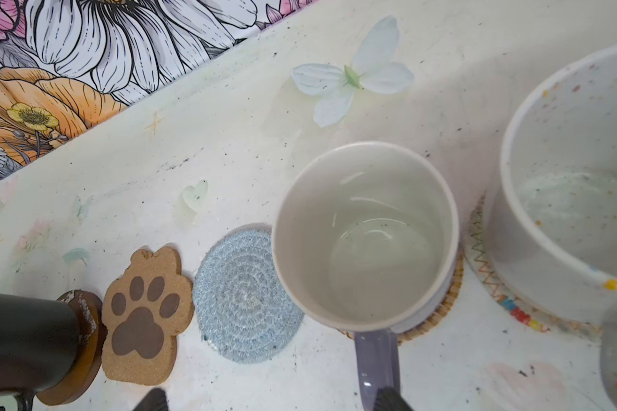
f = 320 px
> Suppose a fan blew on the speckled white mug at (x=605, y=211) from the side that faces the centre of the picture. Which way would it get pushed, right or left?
Right.
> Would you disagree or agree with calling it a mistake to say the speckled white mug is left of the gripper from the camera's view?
Agree.
